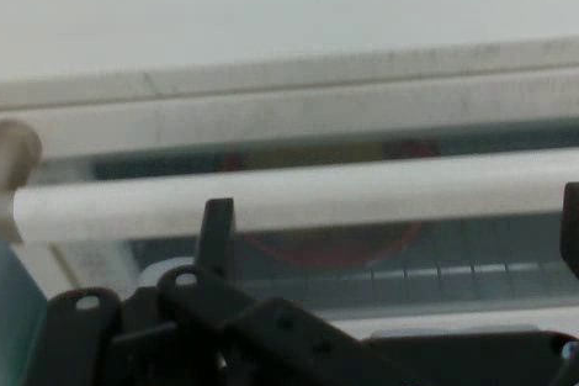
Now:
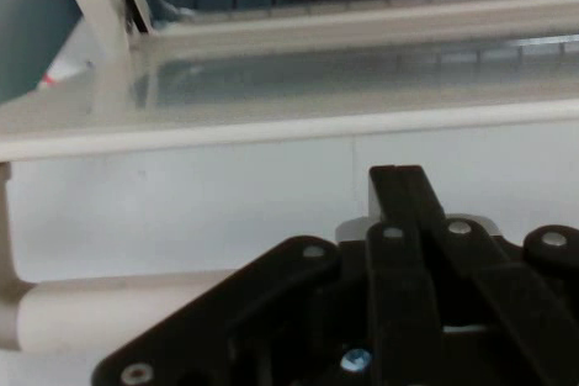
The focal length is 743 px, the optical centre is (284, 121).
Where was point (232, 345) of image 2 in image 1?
on the gripper
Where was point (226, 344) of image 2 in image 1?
on the gripper
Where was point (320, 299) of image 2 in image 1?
moved
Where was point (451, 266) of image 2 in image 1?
on the gripper
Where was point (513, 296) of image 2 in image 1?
on the gripper
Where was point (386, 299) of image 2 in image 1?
on the gripper
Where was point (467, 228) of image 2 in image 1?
on the gripper
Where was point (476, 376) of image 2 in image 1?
on the gripper
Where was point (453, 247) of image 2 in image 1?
on the gripper
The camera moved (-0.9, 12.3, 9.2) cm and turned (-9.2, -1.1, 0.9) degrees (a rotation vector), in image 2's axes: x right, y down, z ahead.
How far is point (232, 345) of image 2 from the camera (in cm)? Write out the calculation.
Match in image 1: it moves with the camera, so can't triangulate
Estimated depth ≈ 12.0 cm
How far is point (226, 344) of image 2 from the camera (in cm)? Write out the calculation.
Match in image 1: it moves with the camera, so can't triangulate
Estimated depth ≈ 11.6 cm
